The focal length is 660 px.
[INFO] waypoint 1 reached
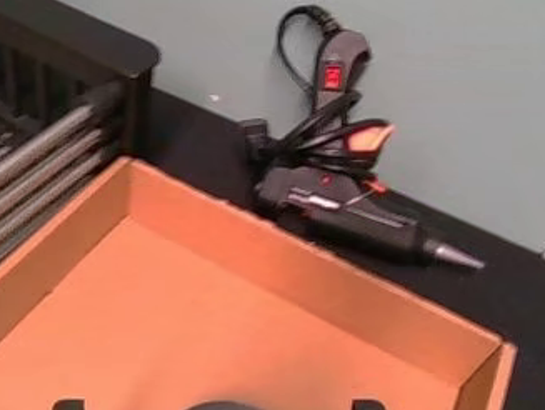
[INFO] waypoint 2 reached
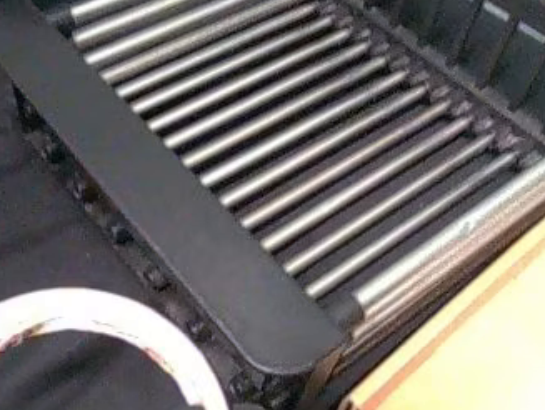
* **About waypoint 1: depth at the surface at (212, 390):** 28.8 centimetres
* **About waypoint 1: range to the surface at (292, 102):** 40.7 centimetres
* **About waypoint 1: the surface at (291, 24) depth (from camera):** 37.8 centimetres
